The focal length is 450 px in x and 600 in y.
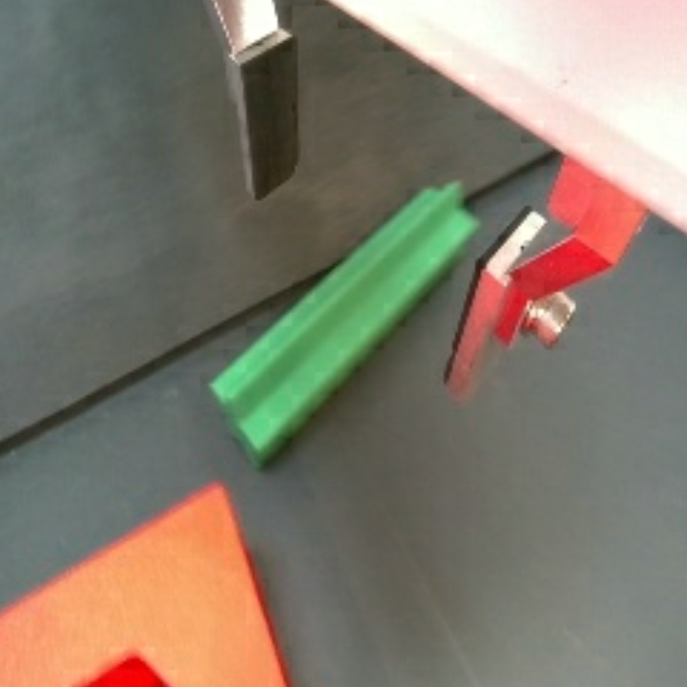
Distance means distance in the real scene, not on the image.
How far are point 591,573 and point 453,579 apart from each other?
0.181ft

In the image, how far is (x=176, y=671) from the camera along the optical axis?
117 millimetres

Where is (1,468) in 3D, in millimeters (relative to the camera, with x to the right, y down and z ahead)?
(-156, 43, 197)

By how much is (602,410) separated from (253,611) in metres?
0.178

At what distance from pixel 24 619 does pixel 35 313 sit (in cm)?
11.2

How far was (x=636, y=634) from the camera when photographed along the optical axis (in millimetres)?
169

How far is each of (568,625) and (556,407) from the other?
0.246 ft

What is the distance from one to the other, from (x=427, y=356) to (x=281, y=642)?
121 mm

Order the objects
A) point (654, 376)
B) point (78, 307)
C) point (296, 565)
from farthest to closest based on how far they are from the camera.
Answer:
point (654, 376) > point (78, 307) > point (296, 565)

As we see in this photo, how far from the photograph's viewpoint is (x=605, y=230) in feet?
0.303

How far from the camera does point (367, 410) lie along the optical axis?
0.702ft

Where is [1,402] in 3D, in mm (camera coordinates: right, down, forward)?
(-153, 20, 194)

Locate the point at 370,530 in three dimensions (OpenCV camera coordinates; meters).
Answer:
(0.011, 0.059, 0.187)

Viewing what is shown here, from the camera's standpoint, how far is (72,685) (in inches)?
4.51

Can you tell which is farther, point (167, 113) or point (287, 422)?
point (167, 113)

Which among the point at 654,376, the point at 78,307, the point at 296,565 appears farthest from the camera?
the point at 654,376

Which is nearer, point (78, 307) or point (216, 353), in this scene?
point (78, 307)

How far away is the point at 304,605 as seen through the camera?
0.565ft

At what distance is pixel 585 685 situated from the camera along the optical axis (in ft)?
0.528

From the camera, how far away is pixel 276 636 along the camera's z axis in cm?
16.7

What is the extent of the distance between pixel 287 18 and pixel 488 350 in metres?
0.176

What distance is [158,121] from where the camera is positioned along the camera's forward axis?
0.684ft

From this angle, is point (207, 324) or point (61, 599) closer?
point (61, 599)
